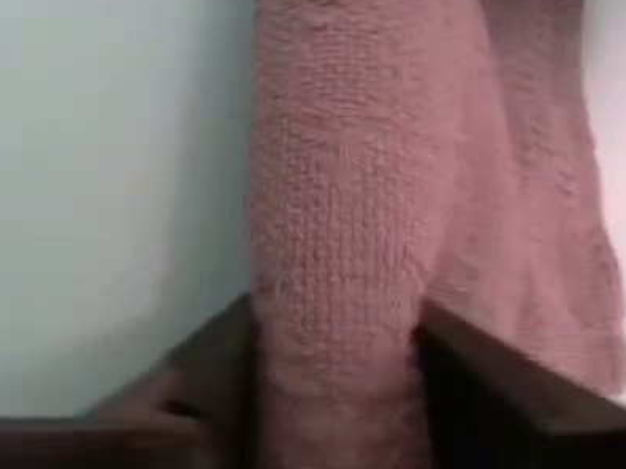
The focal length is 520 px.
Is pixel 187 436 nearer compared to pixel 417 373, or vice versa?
pixel 187 436

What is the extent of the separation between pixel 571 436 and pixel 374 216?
4.5 centimetres

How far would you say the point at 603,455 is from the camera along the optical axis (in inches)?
1.97

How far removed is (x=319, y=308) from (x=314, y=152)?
27 millimetres

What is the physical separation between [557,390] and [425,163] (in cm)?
4.5

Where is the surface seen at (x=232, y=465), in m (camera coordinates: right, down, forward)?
(-0.011, 0.032, 0.071)

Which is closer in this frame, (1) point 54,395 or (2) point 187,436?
(2) point 187,436

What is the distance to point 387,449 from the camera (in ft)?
0.274

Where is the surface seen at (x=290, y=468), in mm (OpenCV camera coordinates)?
(-4, 38, 83)

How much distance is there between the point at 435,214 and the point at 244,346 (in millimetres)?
43

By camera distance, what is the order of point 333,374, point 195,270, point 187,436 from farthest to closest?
1. point 195,270
2. point 333,374
3. point 187,436

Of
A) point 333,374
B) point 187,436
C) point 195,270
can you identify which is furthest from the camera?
point 195,270

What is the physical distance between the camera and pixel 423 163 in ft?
0.315

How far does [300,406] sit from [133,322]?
4.7cm

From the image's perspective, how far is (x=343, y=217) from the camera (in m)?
0.088

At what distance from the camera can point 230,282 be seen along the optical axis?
124 millimetres

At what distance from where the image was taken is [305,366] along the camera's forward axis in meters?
0.084

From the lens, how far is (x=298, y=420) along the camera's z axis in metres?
0.083

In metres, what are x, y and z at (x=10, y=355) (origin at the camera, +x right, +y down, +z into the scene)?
(-0.059, 0.024, 0.096)

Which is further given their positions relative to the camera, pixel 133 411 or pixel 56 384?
pixel 56 384

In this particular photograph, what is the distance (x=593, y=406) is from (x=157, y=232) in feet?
0.297

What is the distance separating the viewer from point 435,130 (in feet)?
0.324

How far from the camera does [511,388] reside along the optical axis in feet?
0.225
